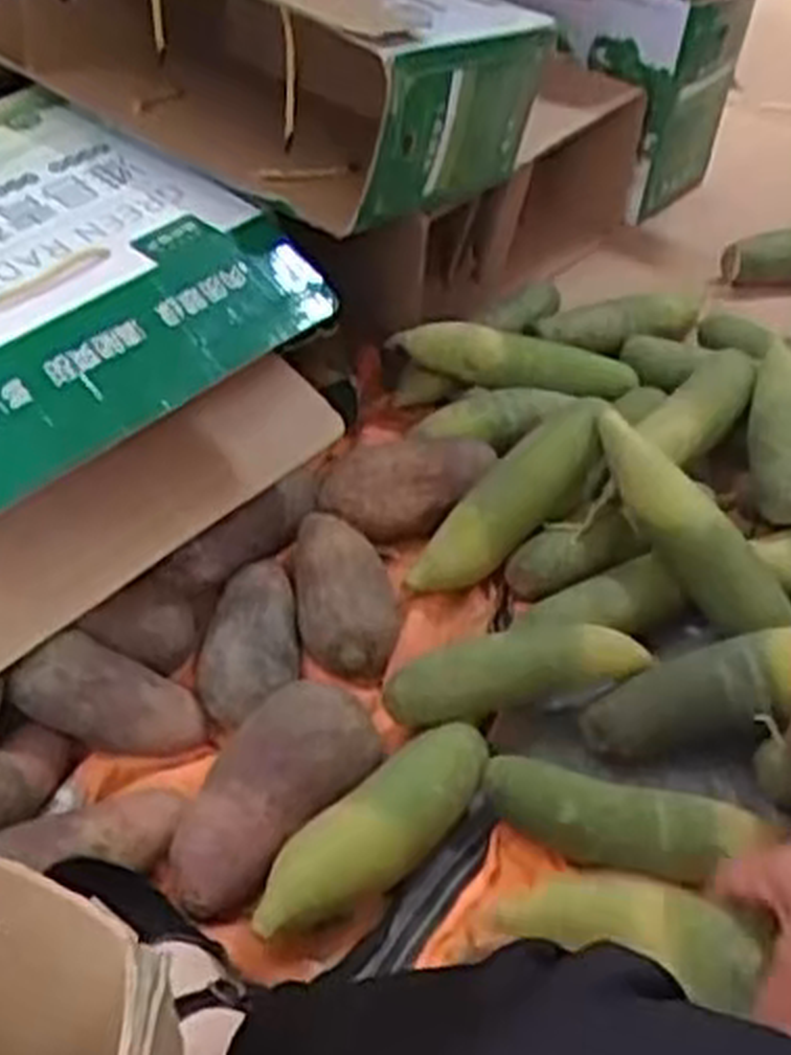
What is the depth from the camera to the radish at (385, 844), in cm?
73.6
